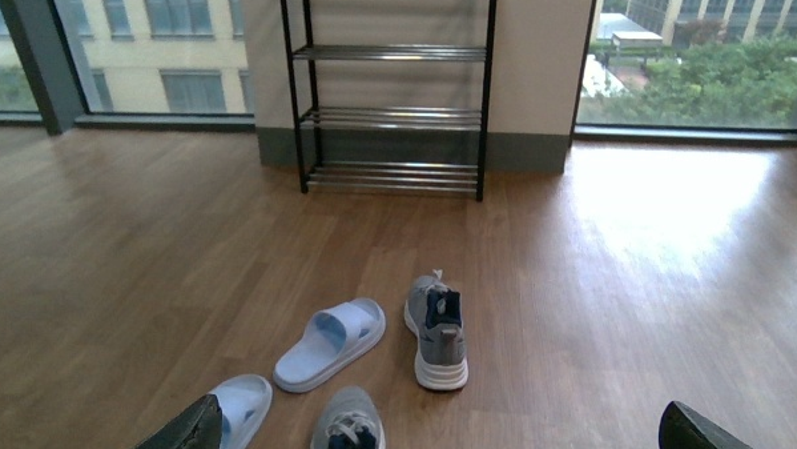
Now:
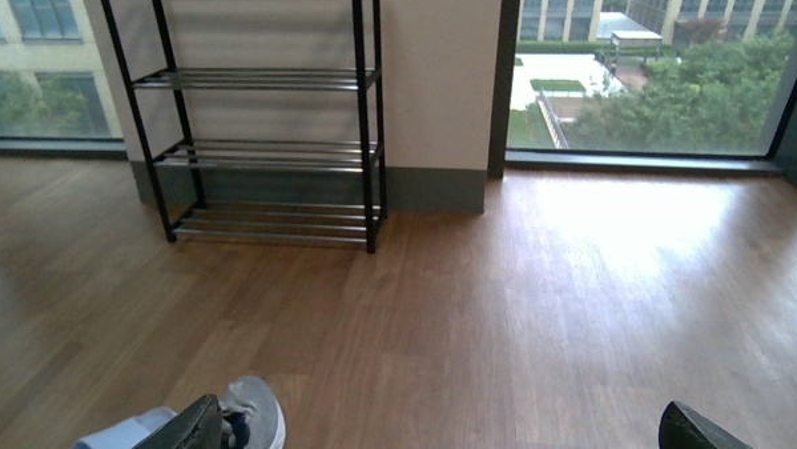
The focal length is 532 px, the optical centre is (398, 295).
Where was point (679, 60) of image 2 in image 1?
[679, 61]
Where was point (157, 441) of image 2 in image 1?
on the gripper
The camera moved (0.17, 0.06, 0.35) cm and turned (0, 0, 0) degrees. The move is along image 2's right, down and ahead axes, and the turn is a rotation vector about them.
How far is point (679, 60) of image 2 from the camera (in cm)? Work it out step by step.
Match in image 1: (679, 61)
Lens distortion: small
Without the rotation = (679, 61) rotated by (0, 0, 0) degrees = (679, 61)
Disparity in y = 61 - 60 = 1 px, too small to triangulate
Depth by eye ≈ 160.1 cm
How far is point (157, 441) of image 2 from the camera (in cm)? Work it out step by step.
Match in image 1: it moves with the camera, so can't triangulate
Depth by eye ≈ 8.1 cm
